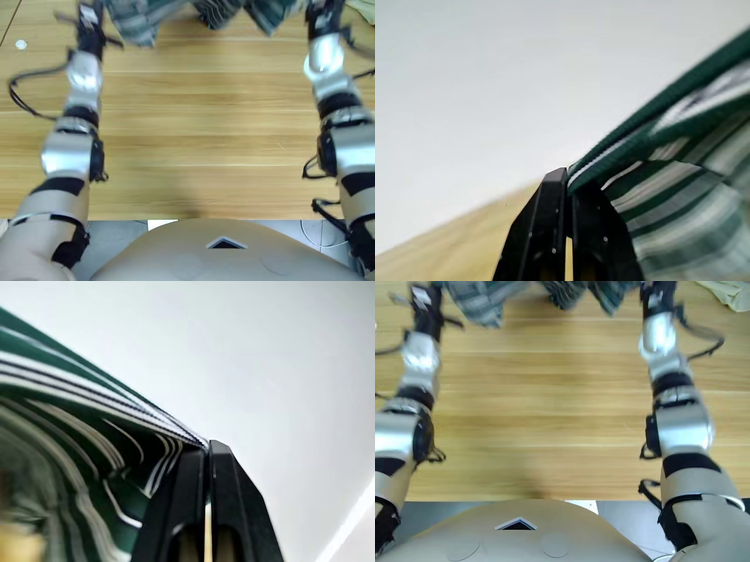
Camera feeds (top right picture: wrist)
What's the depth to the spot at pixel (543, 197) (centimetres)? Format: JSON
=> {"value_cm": 6.7}
